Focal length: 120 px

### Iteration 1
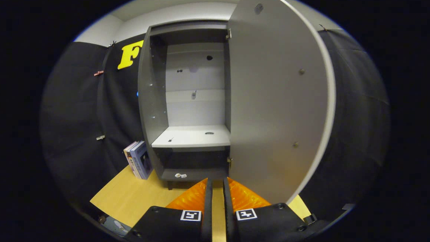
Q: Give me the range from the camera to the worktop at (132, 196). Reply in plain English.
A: The worktop at (132, 196) sits 39.8 cm from the camera.
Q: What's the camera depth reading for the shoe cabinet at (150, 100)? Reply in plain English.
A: Relative to the camera, the shoe cabinet at (150, 100) sits at a depth of 46.1 cm.

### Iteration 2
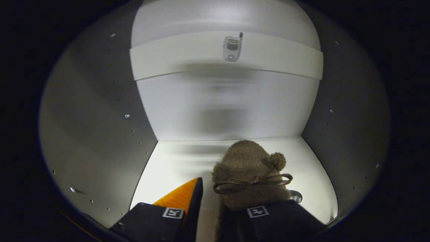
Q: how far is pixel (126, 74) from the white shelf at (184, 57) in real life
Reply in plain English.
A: Going straight from the white shelf at (184, 57) to pixel (126, 74) covers 9.9 cm.
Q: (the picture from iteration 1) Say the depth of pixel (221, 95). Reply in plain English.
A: The depth of pixel (221, 95) is 68.8 cm.
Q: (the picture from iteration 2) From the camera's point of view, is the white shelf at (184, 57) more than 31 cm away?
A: No.
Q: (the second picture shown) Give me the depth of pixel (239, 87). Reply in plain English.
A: The distance between the lens and pixel (239, 87) is 18.0 cm.
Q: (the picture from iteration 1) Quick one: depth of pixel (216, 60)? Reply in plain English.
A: Relative to the camera, pixel (216, 60) sits at a depth of 63.1 cm.
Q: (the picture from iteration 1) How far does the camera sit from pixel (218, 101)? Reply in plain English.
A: The camera is separated from pixel (218, 101) by 69.5 cm.
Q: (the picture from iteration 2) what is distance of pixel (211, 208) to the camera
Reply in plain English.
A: Looking through the camera, pixel (211, 208) is about 12.3 cm away.
